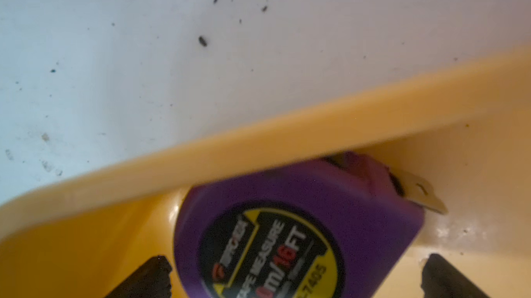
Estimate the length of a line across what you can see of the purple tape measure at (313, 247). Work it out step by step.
Real span ≈ 5.3 cm
Opposite edges: (229, 179), (372, 295)
Apparent span = √((372 − 229)² + (295 − 179)²) = 184 px
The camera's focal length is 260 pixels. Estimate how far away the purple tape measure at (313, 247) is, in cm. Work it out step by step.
Distance from the camera = focal length × real span ÷ apparent span = 260 × 5.3 ÷ 184 = 7.5 cm
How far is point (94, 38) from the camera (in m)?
0.11
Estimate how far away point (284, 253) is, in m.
0.08
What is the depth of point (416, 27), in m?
0.09
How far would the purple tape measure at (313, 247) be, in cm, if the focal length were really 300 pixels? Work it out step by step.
Distance from the camera = focal length × real span ÷ apparent span = 300 × 5.3 ÷ 184 = 8.6 cm
